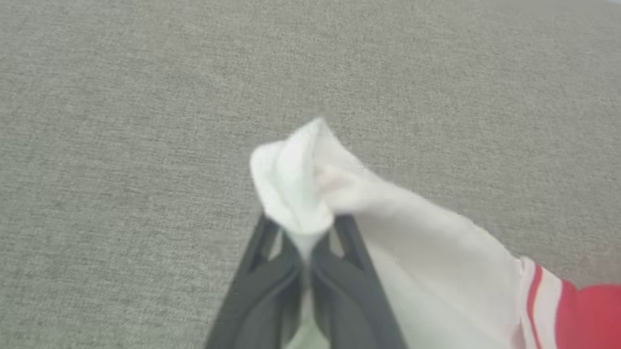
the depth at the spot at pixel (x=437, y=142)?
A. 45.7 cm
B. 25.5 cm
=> B
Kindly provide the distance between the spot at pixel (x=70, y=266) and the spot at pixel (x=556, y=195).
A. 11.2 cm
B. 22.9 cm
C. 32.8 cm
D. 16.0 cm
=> B
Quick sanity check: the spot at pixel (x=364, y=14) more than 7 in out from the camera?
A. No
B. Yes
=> B
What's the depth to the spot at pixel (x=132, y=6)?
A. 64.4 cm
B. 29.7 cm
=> B
